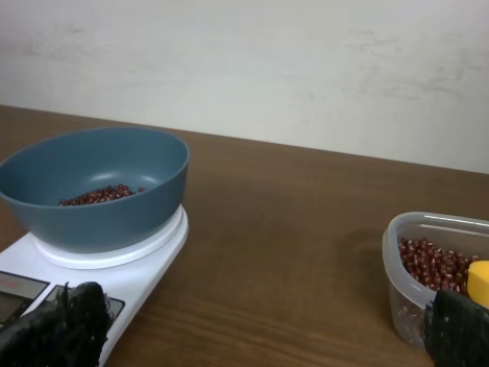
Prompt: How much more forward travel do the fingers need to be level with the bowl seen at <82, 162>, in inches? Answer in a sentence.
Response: The along-axis distance from the fingertips to the bowl seen at <82, 162> works out to 11.1 inches.

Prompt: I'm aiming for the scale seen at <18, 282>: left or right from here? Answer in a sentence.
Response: With the gripper as reference, the scale seen at <18, 282> sits to the left.

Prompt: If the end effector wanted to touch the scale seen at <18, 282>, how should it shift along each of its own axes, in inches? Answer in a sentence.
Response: The fingertips will meet the scale seen at <18, 282> after a gripper-frame move of 8.7 inches to the left, 5.2 inches down and 6.1 inches forward.

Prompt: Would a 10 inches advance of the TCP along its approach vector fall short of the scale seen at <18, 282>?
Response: Nope.

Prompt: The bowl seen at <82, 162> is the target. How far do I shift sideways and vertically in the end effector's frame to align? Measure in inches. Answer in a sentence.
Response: The in-plane displacement from the gripper axis to the bowl seen at <82, 162> amounts to 8.5 inches to the left and 2.8 inches down.

